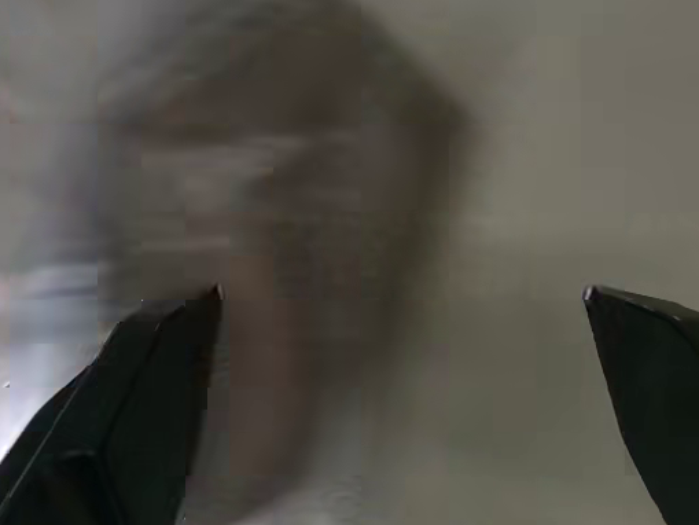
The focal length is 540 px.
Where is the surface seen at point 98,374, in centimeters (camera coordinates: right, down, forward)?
(-3.2, 1.5, 7.0)

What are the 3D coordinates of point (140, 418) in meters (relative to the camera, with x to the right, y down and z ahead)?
(-0.027, 0.020, 0.069)

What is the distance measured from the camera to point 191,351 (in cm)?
8.8

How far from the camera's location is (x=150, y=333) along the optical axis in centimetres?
7.5

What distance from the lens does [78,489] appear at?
0.061 metres

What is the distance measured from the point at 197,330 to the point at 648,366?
2.88 inches

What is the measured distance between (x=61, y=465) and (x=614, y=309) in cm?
8.7

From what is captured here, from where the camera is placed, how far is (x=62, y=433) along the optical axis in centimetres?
6.2

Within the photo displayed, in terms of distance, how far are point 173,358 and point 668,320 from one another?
74 millimetres

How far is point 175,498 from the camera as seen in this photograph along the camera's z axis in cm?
8.0

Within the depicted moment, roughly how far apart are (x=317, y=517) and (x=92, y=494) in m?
0.083

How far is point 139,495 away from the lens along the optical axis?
68 mm

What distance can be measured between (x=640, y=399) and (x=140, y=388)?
75 millimetres

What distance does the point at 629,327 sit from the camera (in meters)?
0.089

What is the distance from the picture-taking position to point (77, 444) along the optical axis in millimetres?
61

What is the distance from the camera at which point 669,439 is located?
0.077m

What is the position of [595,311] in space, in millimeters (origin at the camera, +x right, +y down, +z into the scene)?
(46, 9, 100)
